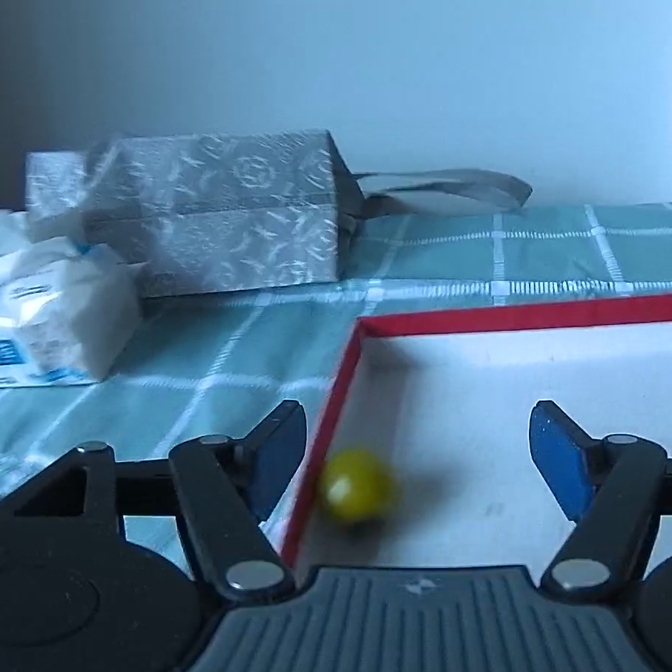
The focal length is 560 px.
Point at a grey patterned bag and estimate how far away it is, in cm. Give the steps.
Position in the image: (212, 211)
Edges: (275, 134), (281, 285)
Size in pixels = sqrt((281 - 275)^2 + (285 - 134)^2) = 151 px
Actual size ≈ 11.5 cm
Distance = focal length * actual size / size in pixels = 560 * 11.5 / 151 = 42.6 cm
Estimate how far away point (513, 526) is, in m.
0.211
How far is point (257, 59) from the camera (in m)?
0.654
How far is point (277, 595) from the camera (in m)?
0.058
